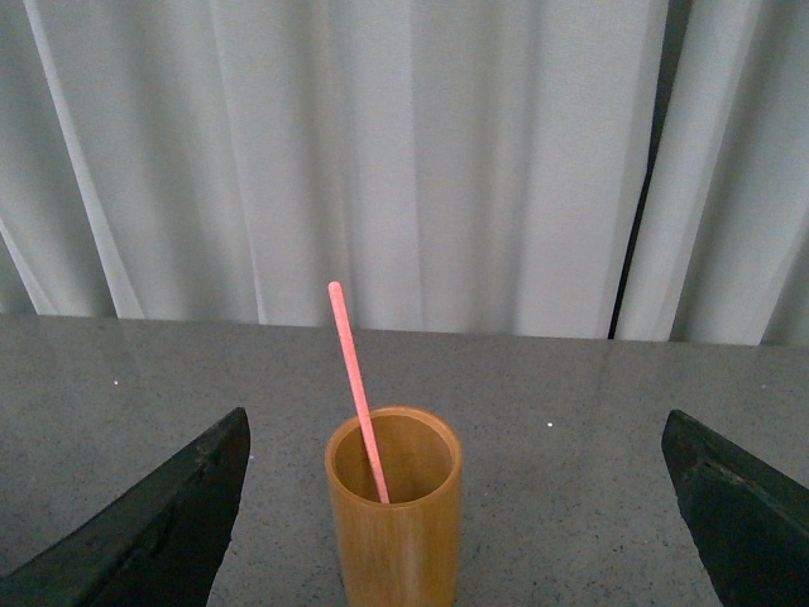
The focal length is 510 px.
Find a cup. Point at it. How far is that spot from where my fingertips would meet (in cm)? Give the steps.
Where the fingertips would meet: at (445, 423), depth ≈ 10.0 cm
Cup: at (400, 544), depth ≈ 26.9 cm
Ahead = object depth − fingertip depth = 26.9 − 10.0 = 16.9 cm
Right of the fingertips ≈ -1.1 cm
Down from the fingertips ≈ 10.3 cm
Straight-line distance = √(ahead² + right² + down²) = √(16.9² + (-1.1)² + 10.3²) = 19.8 cm
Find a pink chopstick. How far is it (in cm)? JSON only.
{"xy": [335, 291], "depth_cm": 30.6}
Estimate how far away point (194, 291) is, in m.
0.672
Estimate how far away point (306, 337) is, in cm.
63.2
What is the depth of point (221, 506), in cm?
8.8
